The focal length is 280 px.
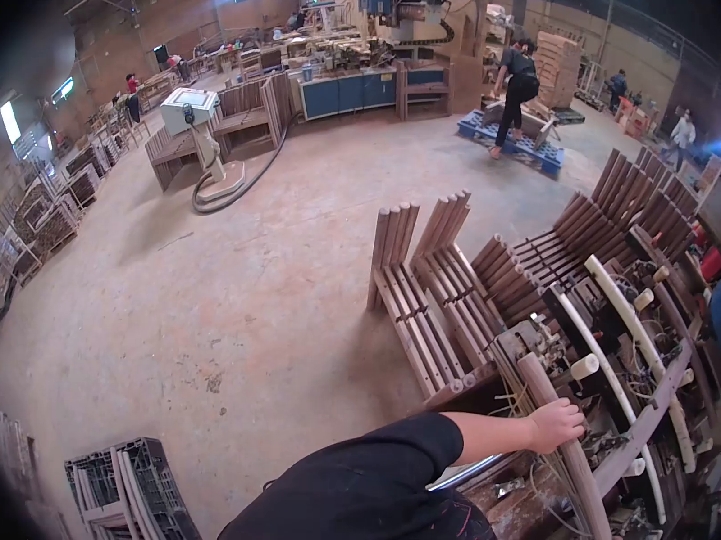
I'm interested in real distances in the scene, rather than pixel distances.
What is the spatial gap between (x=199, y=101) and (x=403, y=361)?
220.3cm

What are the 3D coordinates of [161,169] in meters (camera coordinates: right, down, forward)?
(-2.064, -1.021, 2.178)

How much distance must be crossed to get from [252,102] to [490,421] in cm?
324.9

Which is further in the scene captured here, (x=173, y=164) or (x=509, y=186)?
(x=173, y=164)

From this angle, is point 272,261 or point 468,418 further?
point 272,261

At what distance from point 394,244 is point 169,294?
1.56 metres

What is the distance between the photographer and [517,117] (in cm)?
222.6

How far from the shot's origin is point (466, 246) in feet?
6.00

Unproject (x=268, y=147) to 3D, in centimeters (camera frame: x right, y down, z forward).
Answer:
(-107.5, -140.0, 285.6)

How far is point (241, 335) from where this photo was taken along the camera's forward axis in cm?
145.8

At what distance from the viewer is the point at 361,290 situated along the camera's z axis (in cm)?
160.5

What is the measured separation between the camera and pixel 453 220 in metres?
1.11

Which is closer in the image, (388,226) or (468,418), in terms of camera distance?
(468,418)

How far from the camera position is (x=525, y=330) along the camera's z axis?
0.63 meters

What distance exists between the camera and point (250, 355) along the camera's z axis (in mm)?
1397

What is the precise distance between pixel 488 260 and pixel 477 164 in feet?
5.14

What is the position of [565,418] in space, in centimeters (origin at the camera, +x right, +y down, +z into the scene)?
(34.2, 25.5, 32.3)

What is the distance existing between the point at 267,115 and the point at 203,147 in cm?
74.6

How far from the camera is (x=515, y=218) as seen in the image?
1.81 metres

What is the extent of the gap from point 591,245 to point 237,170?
2.68m

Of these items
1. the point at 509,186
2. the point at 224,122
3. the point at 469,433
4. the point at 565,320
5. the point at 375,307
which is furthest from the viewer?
the point at 224,122

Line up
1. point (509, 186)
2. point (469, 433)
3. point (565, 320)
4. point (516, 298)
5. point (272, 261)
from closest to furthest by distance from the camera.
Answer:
point (469, 433)
point (565, 320)
point (516, 298)
point (272, 261)
point (509, 186)

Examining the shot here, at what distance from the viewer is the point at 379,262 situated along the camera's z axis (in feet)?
3.79
